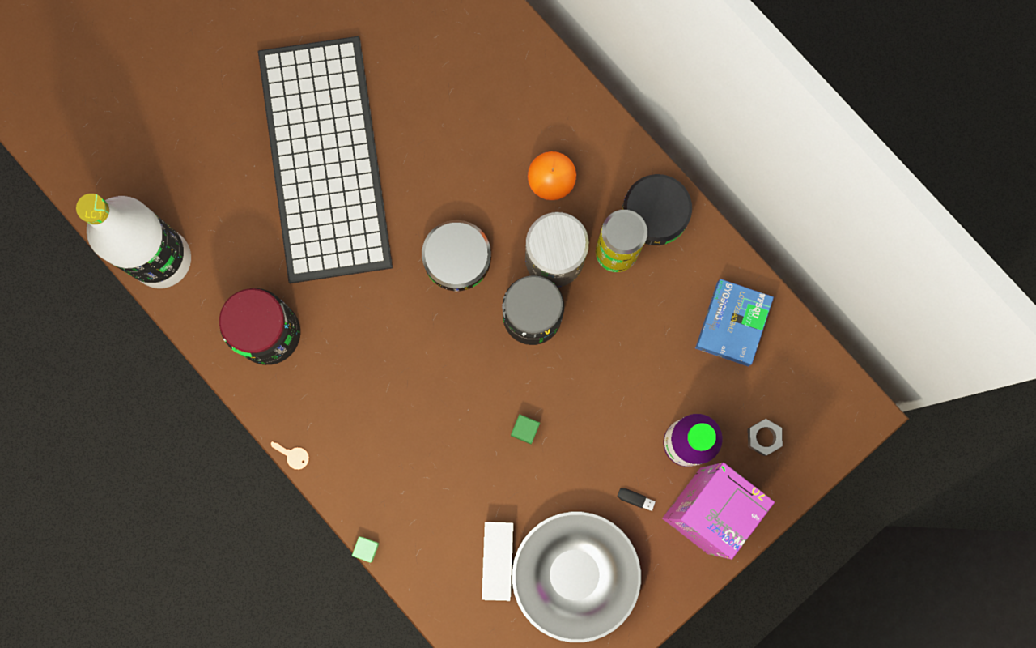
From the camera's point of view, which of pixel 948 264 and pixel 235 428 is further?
pixel 235 428

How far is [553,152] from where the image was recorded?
1.76 m

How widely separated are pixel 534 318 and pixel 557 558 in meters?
0.30

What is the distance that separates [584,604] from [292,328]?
1.591 feet

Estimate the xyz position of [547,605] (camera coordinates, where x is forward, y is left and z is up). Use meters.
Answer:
(1.722, -0.036, -0.340)

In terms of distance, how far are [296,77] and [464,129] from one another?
22.1cm

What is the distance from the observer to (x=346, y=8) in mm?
1829

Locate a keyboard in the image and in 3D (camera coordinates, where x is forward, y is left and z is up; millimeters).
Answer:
[324, 159], at (1789, 242, 206)

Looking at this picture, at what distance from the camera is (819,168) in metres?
1.52

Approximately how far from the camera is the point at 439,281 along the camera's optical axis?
1.75 meters

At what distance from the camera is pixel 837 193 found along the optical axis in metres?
1.53

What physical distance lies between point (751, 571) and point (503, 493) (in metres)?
0.77

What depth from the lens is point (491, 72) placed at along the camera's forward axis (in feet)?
5.97

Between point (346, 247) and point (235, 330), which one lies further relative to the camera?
point (346, 247)

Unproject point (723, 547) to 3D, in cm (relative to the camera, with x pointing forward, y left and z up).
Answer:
(155.1, -22.4, -24.3)

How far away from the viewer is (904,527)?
2267 millimetres

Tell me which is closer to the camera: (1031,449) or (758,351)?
(758,351)

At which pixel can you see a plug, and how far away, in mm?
[635, 499], 1742 mm

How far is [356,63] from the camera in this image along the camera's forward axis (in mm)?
1805
